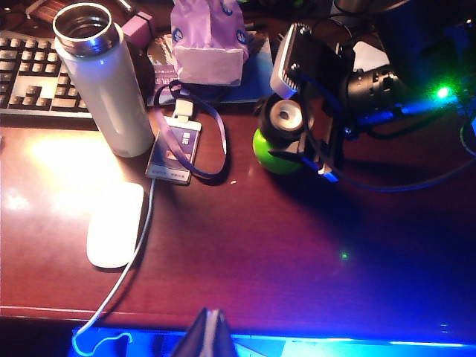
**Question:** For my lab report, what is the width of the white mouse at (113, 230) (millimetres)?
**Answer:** roughly 60 millimetres

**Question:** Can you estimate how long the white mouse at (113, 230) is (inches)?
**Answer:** Around 4.4 inches, longest side.

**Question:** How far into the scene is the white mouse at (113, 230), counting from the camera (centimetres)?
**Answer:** Maybe 42.0 centimetres.

